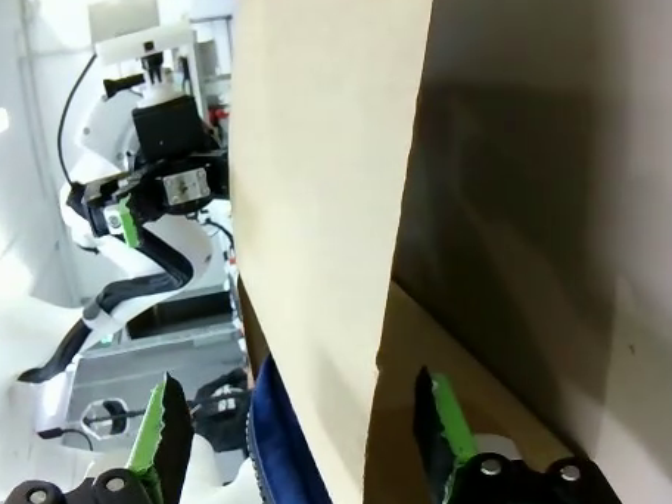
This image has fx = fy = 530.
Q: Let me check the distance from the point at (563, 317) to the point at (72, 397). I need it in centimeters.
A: 482.9 centimeters
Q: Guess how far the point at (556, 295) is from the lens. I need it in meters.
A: 0.175 meters
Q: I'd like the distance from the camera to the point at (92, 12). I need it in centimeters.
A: 461.6 centimeters
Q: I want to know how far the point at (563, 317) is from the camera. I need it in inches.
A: 6.8 inches
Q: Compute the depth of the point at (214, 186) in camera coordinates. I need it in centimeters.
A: 38.1 centimeters
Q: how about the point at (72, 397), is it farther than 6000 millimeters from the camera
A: no
